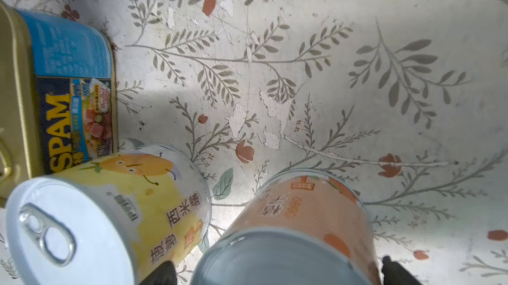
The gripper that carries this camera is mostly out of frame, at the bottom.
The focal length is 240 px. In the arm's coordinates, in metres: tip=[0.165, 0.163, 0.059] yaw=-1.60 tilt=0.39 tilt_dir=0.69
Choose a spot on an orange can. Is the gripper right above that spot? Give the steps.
Orange can: at (298, 263)
Going straight down, the gripper lands at: (278, 275)
Offset right in the image ≈ 0.011 m
Offset up in the image ≈ 0.016 m
Image right, in the arm's axes = (cos(yaw), sin(yaw)) = (cos(-1.60), sin(-1.60)) = (-0.029, -1.000)
Image up, in the arm's axes = (-sin(yaw), cos(yaw)) = (1.000, -0.029)
Move = offset right × image right + offset up × image up = 0.011 × (-0.029, -1.000) + 0.016 × (1.000, -0.029) = (0.016, -0.011) m
New position = tip + move = (0.165, 0.163) + (0.016, -0.011) = (0.181, 0.152) m
Distance to move = √(0.016² + (-0.011)²) = 0.019 m
Lined up (within 0.02 m)? 0.019 < 0.02, so yes
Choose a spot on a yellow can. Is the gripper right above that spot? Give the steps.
Yellow can: at (103, 223)
Going straight down, the gripper lands at: (278, 275)
Offset right in the image ≈ -0.072 m
Offset up in the image ≈ 0.017 m
Image right, in the arm's axes = (cos(yaw), sin(yaw)) = (cos(-1.60), sin(-1.60)) = (-0.029, -1.000)
Image up, in the arm's axes = (-sin(yaw), cos(yaw)) = (1.000, -0.029)
Move = offset right × image right + offset up × image up = -0.072 × (-0.029, -1.000) + 0.017 × (1.000, -0.029) = (0.019, 0.072) m
New position = tip + move = (0.165, 0.163) + (0.019, 0.072) = (0.184, 0.235) m
Distance to move = √(0.019² + 0.072²) = 0.074 m
Lined up (within 0.02 m)? 0.074 ≥ 0.02, so no
